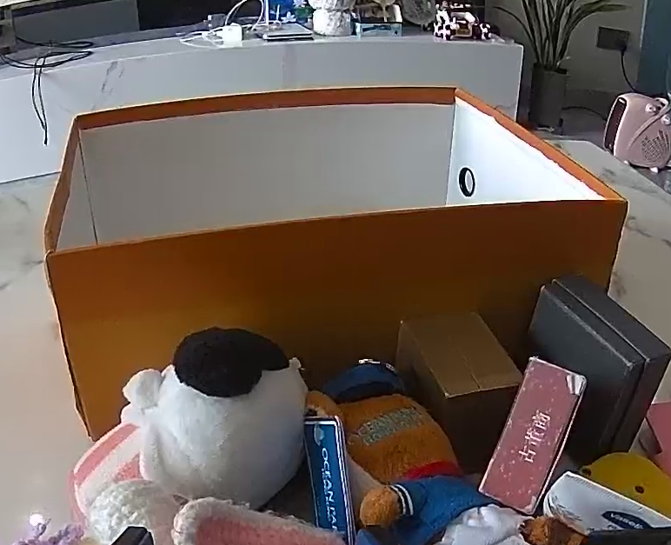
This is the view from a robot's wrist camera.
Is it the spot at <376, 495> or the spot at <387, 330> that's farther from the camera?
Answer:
The spot at <387, 330>.
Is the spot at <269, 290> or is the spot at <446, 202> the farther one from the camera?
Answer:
The spot at <446, 202>.
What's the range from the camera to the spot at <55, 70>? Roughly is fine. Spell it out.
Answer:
One hundred fifty-six centimetres.
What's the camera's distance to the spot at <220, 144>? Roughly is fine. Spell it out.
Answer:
Forty-six centimetres.
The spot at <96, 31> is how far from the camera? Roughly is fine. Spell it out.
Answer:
One hundred eighty-three centimetres.
